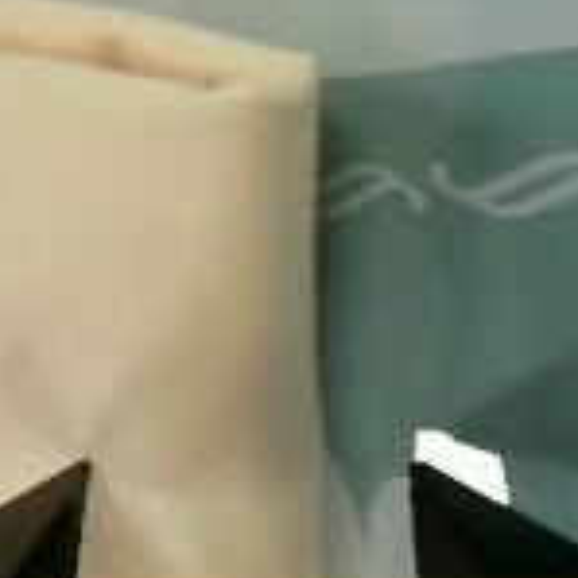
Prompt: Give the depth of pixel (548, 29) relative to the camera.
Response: It's about 13.2 centimeters away.

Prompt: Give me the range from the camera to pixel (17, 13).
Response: 18.3 centimeters.

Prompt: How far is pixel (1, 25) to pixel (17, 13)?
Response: Straight line: 0.4 centimeters.

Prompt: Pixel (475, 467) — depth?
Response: Approximately 17.7 centimeters.

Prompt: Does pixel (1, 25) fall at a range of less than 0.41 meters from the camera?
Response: Yes.

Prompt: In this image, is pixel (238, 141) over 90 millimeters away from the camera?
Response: Yes.

